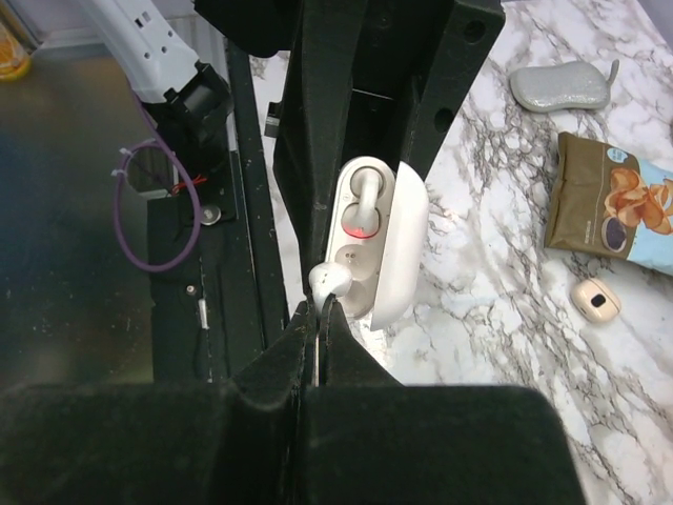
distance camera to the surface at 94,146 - 567 mm
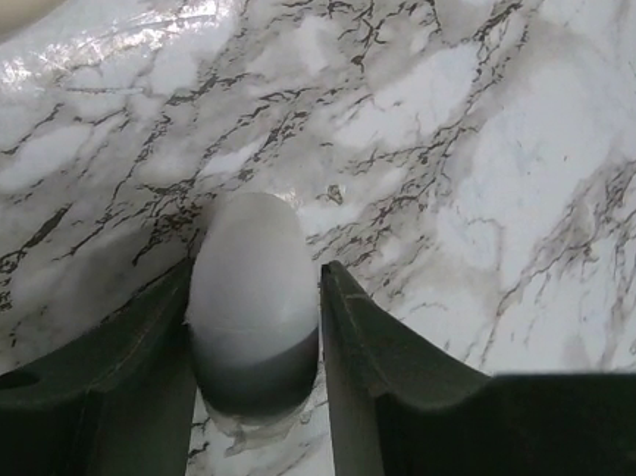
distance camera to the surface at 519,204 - 242 mm
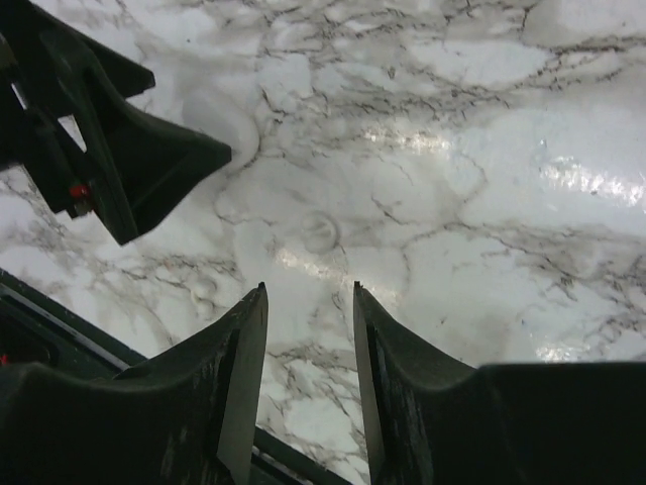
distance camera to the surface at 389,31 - 243 mm
